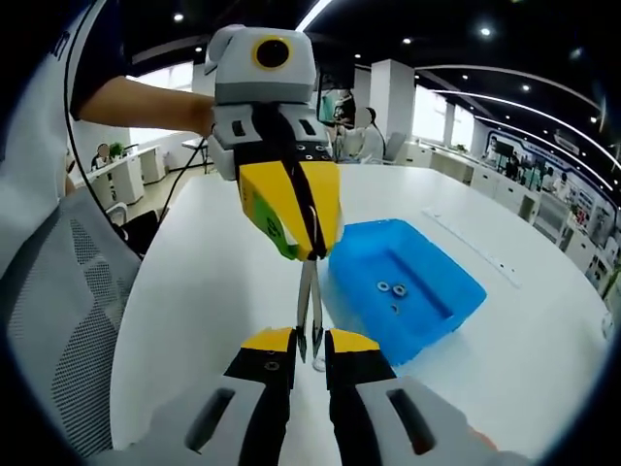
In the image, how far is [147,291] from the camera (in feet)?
0.631

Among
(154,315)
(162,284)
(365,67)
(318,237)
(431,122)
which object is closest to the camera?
(318,237)

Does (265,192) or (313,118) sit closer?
(265,192)

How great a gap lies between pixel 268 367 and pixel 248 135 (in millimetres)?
117

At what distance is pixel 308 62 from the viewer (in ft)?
0.380

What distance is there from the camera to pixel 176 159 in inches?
134.05

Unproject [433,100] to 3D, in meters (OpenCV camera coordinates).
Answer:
(3.144, -3.562, 3.759)

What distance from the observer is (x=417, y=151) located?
9.100 ft

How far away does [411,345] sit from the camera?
11.7cm

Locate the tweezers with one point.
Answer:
[304, 296]

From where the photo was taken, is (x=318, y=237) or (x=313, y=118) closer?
(x=318, y=237)

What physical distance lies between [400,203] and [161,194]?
325.8 cm

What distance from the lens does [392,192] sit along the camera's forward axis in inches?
20.87

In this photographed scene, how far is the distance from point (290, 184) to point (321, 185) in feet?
0.050

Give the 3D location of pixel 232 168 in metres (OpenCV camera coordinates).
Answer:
(-0.044, -0.038, 0.102)

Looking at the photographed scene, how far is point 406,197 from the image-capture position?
1.668 ft

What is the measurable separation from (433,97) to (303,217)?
6.032 meters

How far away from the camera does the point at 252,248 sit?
0.288 meters
